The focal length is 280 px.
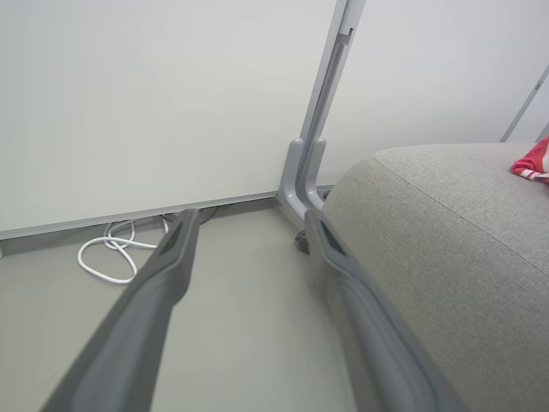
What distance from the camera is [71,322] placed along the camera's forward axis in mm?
469

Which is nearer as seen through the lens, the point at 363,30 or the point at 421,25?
the point at 363,30

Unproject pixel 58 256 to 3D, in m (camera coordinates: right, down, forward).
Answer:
(-0.462, 0.108, 0.569)

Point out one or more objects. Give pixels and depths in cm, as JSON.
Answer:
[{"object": "seat", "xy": [467, 252], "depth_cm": 32.8}, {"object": "grey post", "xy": [304, 172], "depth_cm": 80.2}, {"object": "white partition wall", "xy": [95, 103], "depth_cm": 45.3}]

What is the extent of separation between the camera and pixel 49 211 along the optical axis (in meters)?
0.519

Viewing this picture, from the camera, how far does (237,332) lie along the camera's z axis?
20.66 inches

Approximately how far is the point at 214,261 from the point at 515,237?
0.538 m

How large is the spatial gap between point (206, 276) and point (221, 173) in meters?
0.242

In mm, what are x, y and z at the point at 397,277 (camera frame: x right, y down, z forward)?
(170, 100, 398)

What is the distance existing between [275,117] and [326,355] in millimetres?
508

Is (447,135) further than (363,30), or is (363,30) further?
(447,135)

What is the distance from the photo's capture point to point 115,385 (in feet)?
0.169

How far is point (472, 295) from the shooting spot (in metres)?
0.319

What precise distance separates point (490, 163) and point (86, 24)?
0.656 meters

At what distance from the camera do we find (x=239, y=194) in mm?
740

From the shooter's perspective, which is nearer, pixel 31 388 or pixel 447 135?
pixel 31 388

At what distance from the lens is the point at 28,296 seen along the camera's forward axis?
1.595 feet

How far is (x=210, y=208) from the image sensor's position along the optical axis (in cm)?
80.0
